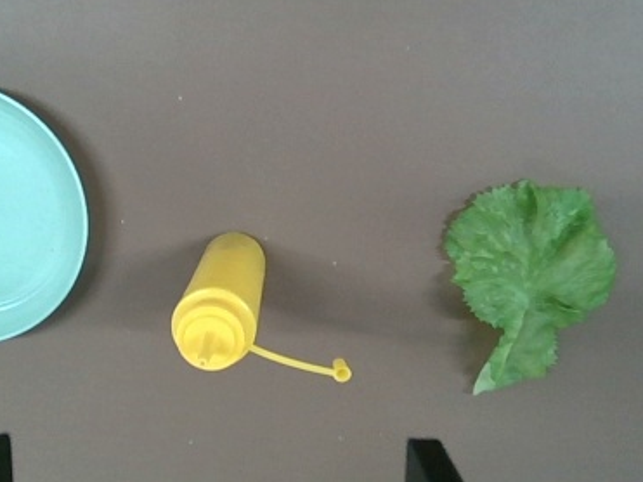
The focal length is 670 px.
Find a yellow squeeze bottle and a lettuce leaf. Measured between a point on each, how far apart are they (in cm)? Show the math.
Yellow squeeze bottle: pixel (214, 323), depth ≈ 36.1 cm
Lettuce leaf: pixel (529, 254), depth ≈ 48.7 cm
Gap in the image plane ≈ 22.3 cm
Depth gap = 48.7 − 36.1 = 12.6 cm
Total distance = √(gap in the image plane² + depth gap²) = √(22.3² + 12.6²) = 25.6 cm
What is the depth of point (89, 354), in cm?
53.3
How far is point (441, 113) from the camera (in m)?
0.478
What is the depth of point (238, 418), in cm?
53.9
